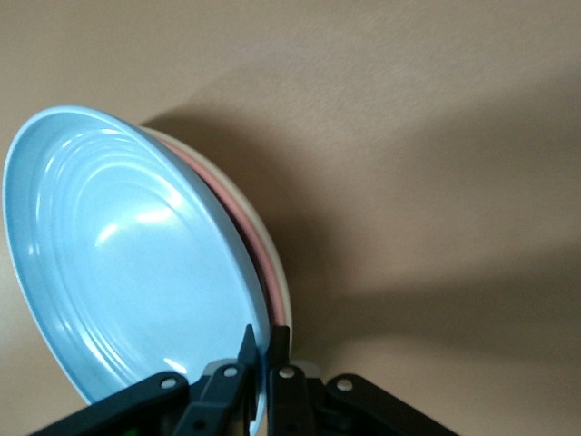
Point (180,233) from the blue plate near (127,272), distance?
2.2 in
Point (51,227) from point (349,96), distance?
7.7 in
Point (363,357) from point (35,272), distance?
8.5 in
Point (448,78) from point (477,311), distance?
4.2 in
